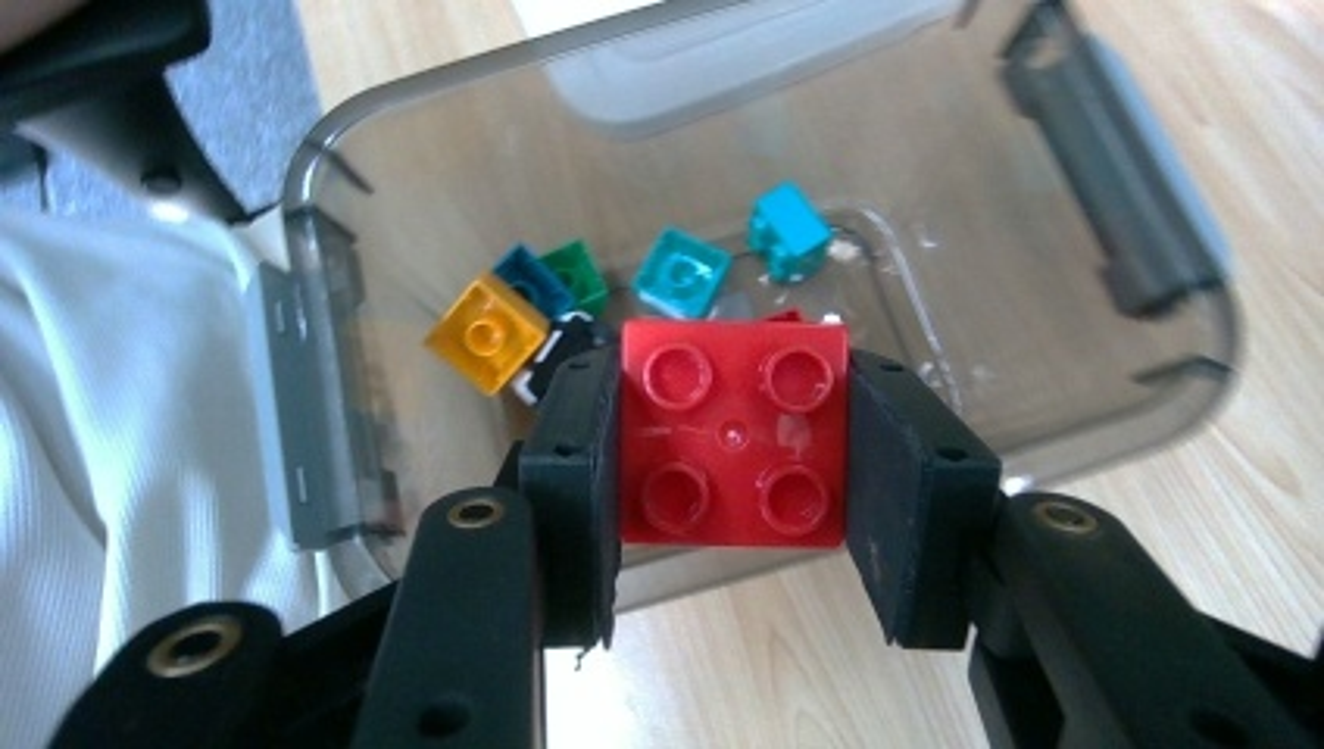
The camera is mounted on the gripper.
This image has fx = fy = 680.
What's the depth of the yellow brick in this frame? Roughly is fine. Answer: ~10 inches
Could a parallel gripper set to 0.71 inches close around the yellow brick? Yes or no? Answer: no
